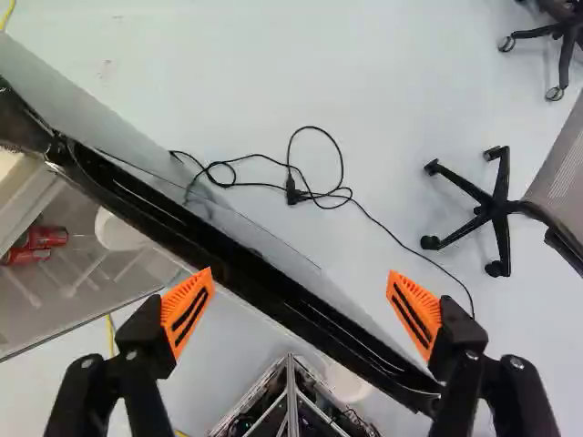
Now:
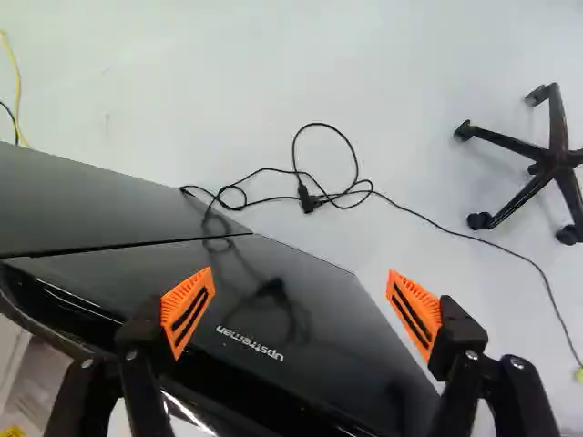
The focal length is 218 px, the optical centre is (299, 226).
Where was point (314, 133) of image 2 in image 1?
[311, 135]
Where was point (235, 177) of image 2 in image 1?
[227, 155]
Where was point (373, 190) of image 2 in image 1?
[351, 198]
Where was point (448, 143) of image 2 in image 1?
[418, 174]
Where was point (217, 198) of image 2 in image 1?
[206, 170]
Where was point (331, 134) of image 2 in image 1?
[325, 140]
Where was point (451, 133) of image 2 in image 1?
[422, 166]
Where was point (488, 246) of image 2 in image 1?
[432, 265]
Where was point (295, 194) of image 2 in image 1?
[283, 185]
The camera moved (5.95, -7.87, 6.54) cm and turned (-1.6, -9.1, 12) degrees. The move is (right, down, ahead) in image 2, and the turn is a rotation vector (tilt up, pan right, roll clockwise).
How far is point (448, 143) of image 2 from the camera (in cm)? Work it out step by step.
In image 1: (418, 174)
Lens distortion: small
Without the rotation = (418, 174) rotated by (1.6, 9.1, -12) degrees = (452, 131)
Disparity in y = 131 − 143 = -12 px
Pixels from centre = 131 − 226 = -95 px
Depth = (focal length × move down − pixels from centre × move ahead) / disparity = (218 × (-7.87) − (-95) × 6.54) / (-12) = (-1715.66 − (-621.3)) / (-12) = -1094.36 / (-12) = 91.2 cm
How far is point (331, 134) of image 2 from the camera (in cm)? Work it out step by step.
In image 1: (325, 140)
Lens distortion: small
Without the rotation = (325, 140) rotated by (1.6, 9.1, -12) degrees = (341, 123)
Disparity in y = 123 − 134 = -11 px
Pixels from centre = 123 − 226 = -103 px
Depth = (focal length × move down − pixels from centre × move ahead) / disparity = (218 × (-7.87) − (-103) × 6.54) / (-11) = (-1715.66 − (-673.62)) / (-11) = -1042.04 / (-11) = 94.7 cm
